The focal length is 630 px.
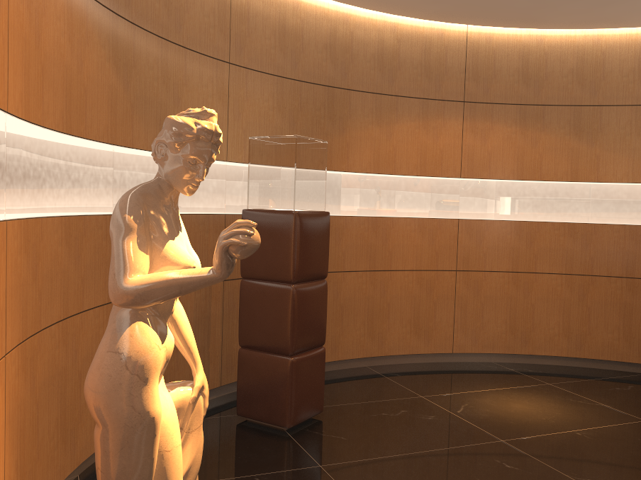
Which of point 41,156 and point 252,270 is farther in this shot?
point 252,270

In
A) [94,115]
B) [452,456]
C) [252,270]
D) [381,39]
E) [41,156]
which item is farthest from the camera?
[381,39]

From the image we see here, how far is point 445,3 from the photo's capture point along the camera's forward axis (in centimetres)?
541

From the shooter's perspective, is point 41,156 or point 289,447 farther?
point 289,447

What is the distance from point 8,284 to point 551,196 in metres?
5.25

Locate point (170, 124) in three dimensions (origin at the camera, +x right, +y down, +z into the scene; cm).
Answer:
(-45, -34, 187)

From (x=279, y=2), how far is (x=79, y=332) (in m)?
3.21

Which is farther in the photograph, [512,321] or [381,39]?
[512,321]

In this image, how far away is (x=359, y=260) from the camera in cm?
589

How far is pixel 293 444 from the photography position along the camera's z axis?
404cm

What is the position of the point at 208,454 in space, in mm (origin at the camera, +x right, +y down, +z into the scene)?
(-687, 1310, 3838)

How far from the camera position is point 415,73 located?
6.02m

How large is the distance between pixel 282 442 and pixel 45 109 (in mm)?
2486

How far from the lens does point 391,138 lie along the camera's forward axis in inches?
235

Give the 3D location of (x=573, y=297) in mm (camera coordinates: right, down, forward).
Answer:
(2518, 574, 6296)

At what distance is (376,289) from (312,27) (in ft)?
8.07

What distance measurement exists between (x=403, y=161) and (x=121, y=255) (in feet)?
15.0

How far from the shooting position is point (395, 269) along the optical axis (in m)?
6.08

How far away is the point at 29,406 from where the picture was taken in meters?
2.71

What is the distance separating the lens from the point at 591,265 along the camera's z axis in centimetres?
625

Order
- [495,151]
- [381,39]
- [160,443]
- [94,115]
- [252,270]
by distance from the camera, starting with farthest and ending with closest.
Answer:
[495,151], [381,39], [252,270], [94,115], [160,443]

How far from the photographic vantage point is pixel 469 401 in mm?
5104

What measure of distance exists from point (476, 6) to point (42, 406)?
4.64m
